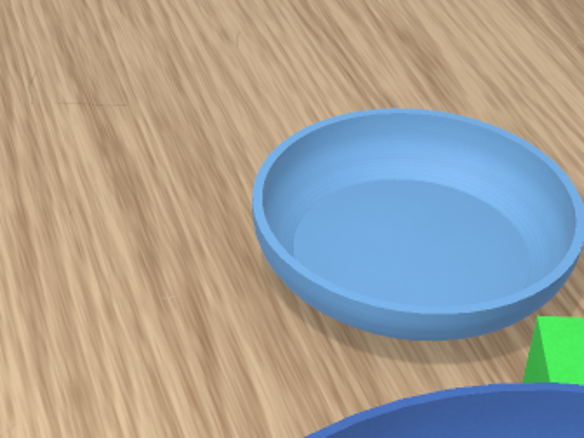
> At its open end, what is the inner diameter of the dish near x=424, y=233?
approx. 6.2 cm
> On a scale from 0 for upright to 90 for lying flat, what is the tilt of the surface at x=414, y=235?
approx. 90 degrees
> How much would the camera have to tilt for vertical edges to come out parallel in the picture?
approx. 39 degrees
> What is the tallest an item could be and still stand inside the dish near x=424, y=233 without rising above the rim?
approx. 1.3 cm
